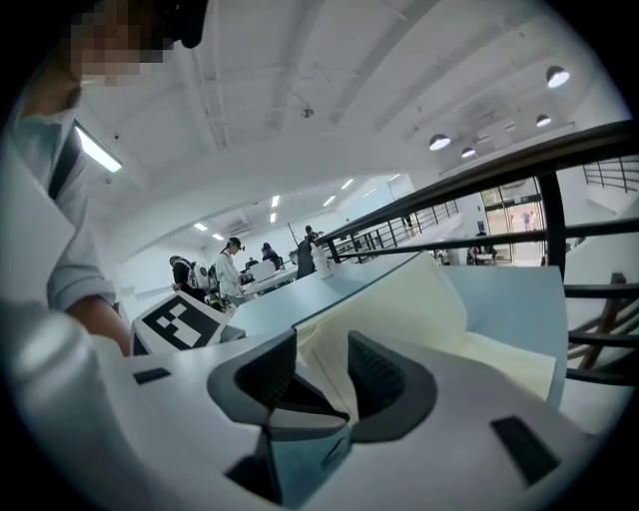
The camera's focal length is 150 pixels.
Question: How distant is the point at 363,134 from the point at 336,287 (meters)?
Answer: My estimate is 4.462 meters.

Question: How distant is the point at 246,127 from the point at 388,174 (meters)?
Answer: My estimate is 3.651 meters.

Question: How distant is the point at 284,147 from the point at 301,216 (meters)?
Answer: My estimate is 2.956 meters.

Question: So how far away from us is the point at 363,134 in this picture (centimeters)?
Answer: 331.1 centimeters from the camera.

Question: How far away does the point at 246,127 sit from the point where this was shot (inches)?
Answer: Depth: 83.2 inches.

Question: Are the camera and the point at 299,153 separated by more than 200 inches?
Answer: nope

